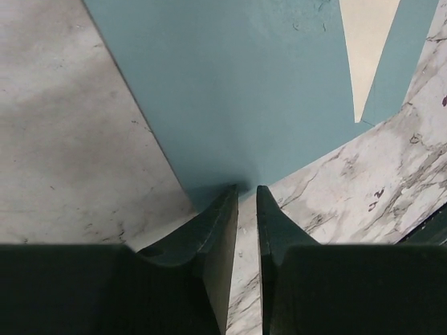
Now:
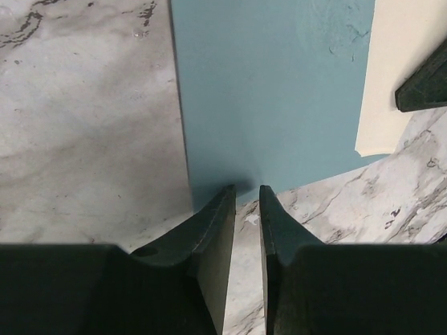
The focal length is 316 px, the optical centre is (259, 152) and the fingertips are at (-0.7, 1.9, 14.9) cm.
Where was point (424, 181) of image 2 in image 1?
[408, 158]
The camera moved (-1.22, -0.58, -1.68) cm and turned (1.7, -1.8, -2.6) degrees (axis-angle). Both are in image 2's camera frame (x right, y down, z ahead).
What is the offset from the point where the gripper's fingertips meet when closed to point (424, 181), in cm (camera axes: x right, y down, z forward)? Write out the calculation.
Same point in image 1: (408, 158)
Lens distortion: small
With the camera's turn undone = (408, 158) rotated by (-1.7, 1.8, 2.6) degrees = (420, 175)
Parallax in y = 175 − 181 = -6 px, too small to triangulate
Depth by eye ≈ 24.1 cm
Right of the camera = (x − centre x) × depth ÷ focal length = (424 − 259) × 24.1 ÷ 316 = 12.6 cm
Down from the camera = (y − centre y) × depth ÷ focal length = (181 − 152) × 24.1 ÷ 316 = 2.2 cm
Offset = (right, down, depth) − fingertips = (12.6, 2.2, 24.1) − (-0.7, 1.9, 14.9) = (13.3, 0.3, 9.2) cm
Would closing now pinch that exact spot? no
